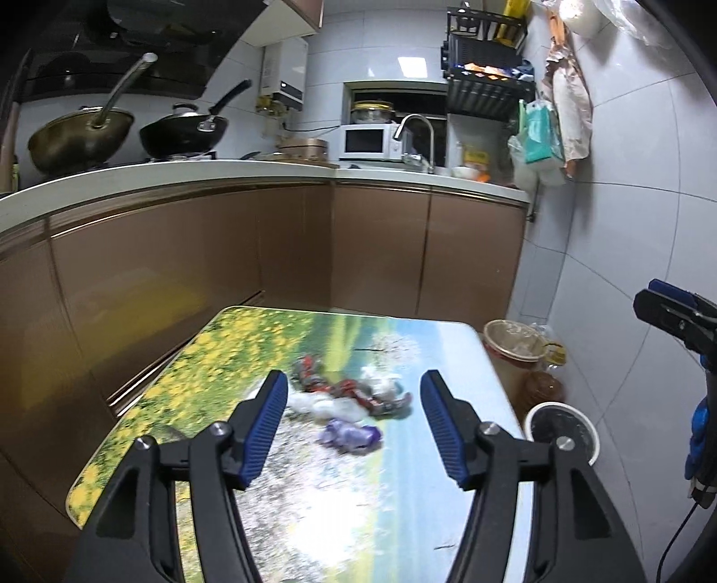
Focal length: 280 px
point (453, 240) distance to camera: 1159 mm
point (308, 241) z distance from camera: 1081 mm
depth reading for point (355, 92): 1603 mm
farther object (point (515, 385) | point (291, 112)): point (291, 112)
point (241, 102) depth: 1136 mm
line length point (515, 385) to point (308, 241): 968 mm
